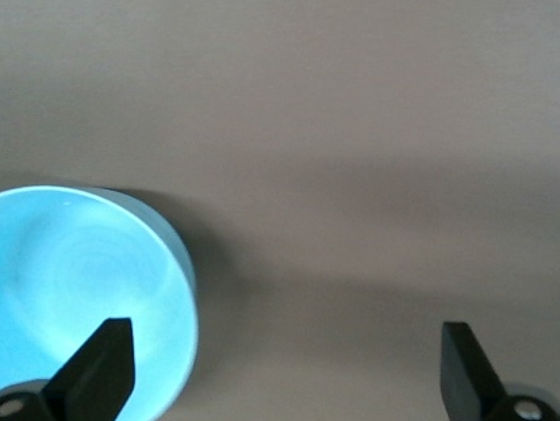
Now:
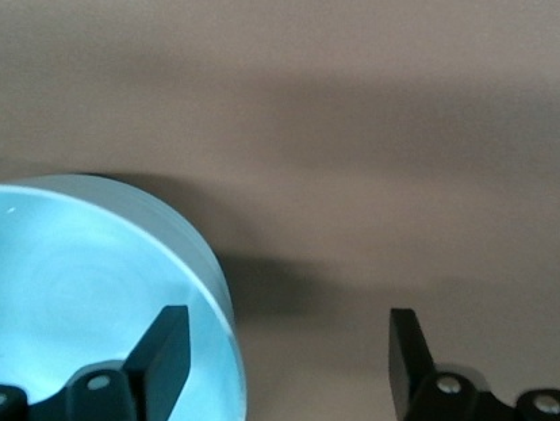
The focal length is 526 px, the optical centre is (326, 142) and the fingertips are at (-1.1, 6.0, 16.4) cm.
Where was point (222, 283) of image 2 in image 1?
[191, 272]
